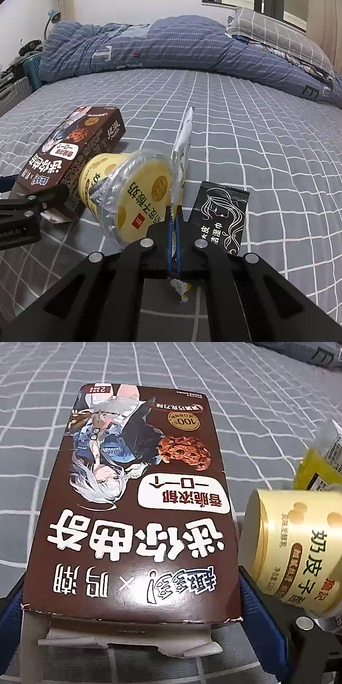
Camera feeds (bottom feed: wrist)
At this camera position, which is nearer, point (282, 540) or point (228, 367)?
point (282, 540)

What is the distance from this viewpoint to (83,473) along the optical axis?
117 mm

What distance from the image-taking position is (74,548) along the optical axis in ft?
0.319

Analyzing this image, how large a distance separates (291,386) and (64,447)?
0.543 meters

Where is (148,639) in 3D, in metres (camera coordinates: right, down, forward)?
(-0.008, 0.056, 0.103)

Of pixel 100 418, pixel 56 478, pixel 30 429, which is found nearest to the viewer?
pixel 56 478

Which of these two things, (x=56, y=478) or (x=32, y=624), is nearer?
(x=32, y=624)

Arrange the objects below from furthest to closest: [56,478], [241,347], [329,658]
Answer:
[241,347] > [56,478] > [329,658]

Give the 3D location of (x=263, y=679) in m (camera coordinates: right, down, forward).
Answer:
(0.061, 0.102, 0.128)

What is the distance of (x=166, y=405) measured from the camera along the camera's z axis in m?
0.153

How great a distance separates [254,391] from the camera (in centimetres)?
38.7

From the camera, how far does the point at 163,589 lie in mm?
96

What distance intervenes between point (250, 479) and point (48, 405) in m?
0.228

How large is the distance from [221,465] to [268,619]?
83mm

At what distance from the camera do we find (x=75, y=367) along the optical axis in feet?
1.062

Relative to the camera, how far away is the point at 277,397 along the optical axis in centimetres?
39.7

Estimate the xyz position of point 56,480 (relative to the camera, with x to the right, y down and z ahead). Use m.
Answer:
(-0.054, -0.015, 0.112)

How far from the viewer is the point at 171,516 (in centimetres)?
11.2

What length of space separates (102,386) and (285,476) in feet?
0.637

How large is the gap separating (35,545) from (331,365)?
1.138 meters

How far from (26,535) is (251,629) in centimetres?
14.3

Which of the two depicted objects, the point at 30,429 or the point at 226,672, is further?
the point at 30,429

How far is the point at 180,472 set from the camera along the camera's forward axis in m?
0.126
